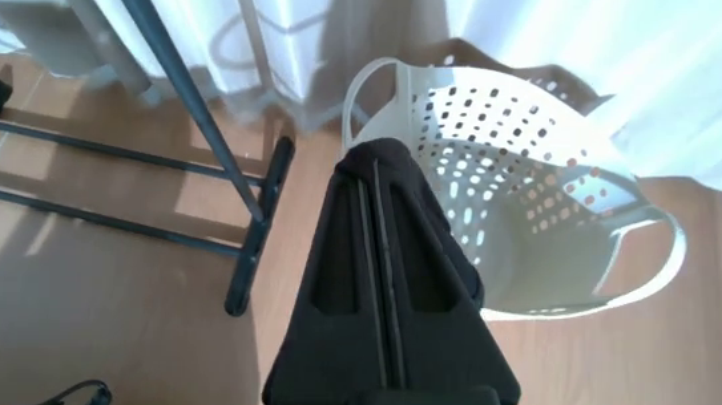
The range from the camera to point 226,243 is 907mm.
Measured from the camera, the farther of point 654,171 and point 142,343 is point 654,171.
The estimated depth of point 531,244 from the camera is 861mm.
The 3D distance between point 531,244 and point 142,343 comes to 788mm.
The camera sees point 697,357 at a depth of 869mm.
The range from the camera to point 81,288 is 862mm.
